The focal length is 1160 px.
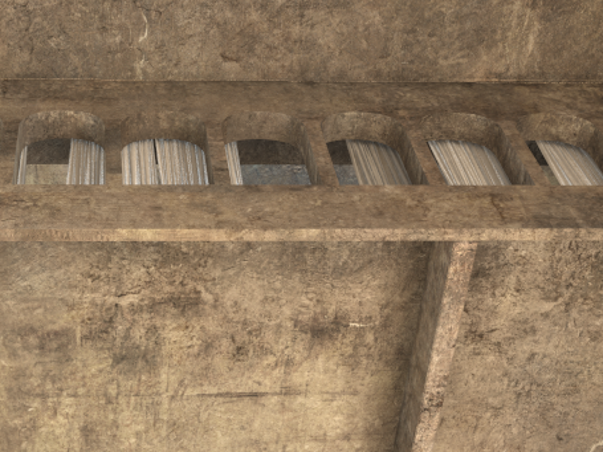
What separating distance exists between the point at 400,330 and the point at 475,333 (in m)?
0.67

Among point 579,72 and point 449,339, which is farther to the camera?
point 579,72

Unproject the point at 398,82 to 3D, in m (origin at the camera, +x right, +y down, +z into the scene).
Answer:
(0.89, -1.31, 11.59)

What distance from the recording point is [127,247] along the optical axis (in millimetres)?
9543

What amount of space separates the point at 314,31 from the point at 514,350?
3439mm

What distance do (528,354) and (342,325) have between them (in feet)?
5.73

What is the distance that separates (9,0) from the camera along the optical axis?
10.7 metres

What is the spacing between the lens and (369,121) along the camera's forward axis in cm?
1099

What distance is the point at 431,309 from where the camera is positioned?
389 inches

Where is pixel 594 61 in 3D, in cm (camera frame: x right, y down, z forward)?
(273, -149, 1181)

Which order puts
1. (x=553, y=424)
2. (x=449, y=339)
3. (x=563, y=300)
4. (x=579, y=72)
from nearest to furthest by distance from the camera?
(x=449, y=339), (x=563, y=300), (x=553, y=424), (x=579, y=72)

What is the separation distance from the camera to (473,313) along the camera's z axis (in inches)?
407

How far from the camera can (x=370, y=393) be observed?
1063 cm

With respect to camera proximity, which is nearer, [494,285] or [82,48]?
[494,285]

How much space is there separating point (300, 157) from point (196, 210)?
8.71 ft

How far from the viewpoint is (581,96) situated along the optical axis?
11.6 metres

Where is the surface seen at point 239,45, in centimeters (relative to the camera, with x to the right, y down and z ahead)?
(-59, -163, 1121)

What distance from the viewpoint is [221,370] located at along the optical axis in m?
10.3

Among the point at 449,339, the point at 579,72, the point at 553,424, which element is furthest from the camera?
the point at 579,72

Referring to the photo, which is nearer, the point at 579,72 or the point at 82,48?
the point at 82,48

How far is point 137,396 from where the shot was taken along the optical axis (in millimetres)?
10304

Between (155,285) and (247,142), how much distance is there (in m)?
2.27

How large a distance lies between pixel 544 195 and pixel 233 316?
2.70m
